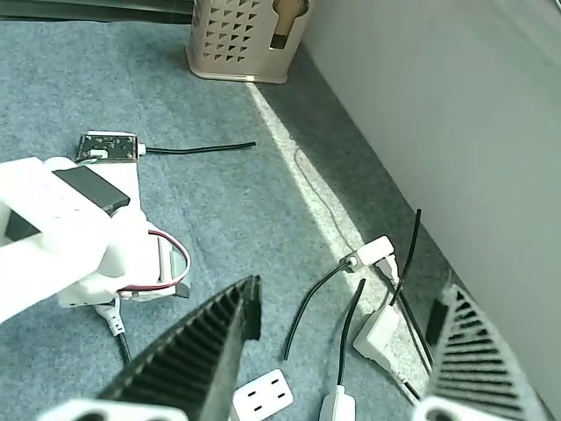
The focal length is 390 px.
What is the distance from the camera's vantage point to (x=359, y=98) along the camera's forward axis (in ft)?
1.866

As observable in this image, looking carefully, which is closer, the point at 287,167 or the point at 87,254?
the point at 87,254

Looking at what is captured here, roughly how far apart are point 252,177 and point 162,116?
0.130 metres

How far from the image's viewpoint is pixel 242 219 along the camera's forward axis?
43.0 centimetres

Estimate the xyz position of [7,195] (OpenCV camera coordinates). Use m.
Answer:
(-0.135, -0.008, 0.189)

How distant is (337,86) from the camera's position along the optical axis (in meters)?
0.604

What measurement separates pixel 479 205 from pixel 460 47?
173 millimetres

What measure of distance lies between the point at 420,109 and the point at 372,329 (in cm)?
27.4

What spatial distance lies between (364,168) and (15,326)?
41.7cm

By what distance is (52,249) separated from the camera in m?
0.190

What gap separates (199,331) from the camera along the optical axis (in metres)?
0.097

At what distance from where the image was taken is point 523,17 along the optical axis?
36.6 cm

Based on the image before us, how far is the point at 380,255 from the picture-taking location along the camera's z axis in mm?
434

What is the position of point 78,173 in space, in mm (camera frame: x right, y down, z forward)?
(-118, -21, 222)

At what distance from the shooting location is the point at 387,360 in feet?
1.233

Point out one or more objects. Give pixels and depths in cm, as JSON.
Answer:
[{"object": "white outlet socket", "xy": [262, 395], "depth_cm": 32.0}]

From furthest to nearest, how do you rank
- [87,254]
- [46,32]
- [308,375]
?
[46,32] > [308,375] > [87,254]

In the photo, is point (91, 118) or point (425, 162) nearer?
point (91, 118)
